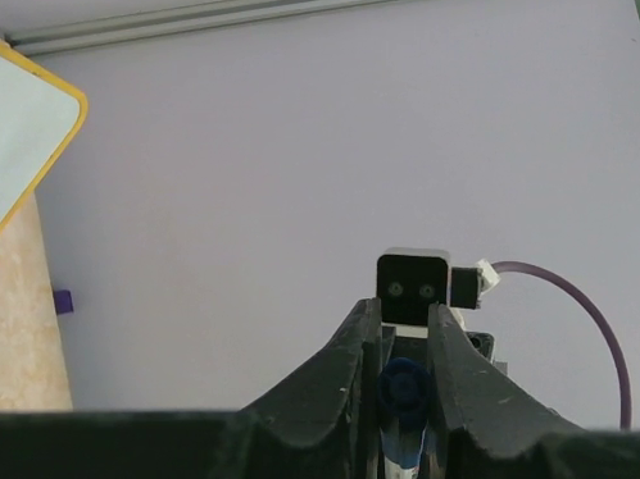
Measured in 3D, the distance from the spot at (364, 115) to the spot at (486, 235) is 0.257 m.
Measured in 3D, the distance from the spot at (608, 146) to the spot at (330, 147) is 0.431 m.
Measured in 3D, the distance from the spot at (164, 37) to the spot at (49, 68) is 0.168 m.
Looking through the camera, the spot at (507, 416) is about 0.074 m away.
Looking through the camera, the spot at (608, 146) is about 0.807 m away.
